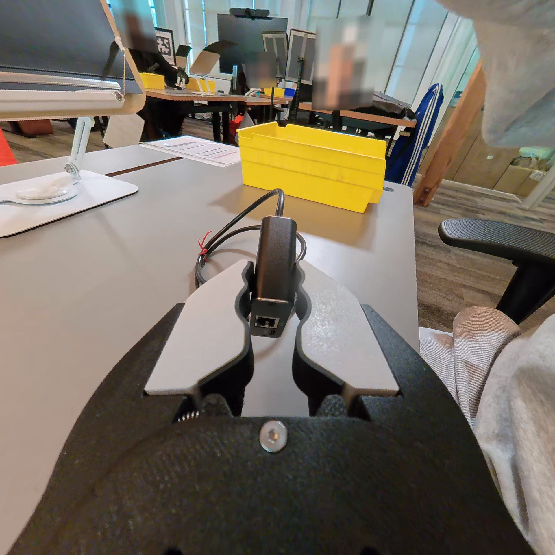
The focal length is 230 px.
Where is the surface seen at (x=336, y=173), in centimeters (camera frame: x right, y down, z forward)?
(10.8, -19.2, 42.7)

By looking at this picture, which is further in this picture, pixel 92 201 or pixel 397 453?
pixel 92 201

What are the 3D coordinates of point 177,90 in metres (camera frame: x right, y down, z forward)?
(-0.979, -1.833, 2.284)

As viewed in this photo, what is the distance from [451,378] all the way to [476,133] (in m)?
4.462

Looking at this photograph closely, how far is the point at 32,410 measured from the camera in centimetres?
15.2

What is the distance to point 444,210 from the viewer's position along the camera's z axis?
267.6 centimetres

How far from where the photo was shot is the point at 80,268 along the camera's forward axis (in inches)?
10.19

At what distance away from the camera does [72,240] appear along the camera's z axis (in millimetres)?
296

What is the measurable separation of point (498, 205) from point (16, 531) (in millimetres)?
4367

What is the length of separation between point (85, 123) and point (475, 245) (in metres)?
0.616

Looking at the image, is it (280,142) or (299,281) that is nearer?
(299,281)

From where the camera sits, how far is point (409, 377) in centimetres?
6.5

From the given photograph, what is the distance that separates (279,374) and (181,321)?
5.06 inches

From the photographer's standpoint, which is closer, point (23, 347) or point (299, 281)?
point (299, 281)

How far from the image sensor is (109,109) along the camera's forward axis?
0.333m

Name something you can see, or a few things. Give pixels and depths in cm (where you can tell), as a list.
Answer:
- grey counter (120, 285): 24.5 cm
- red twist tie (204, 251)
- printed sheet (198, 150): 69.2 cm
- yellow bin (312, 165): 43.2 cm
- black ethernet adapter (274, 270): 11.7 cm

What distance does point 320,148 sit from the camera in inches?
16.07

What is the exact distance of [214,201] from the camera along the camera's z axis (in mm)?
432
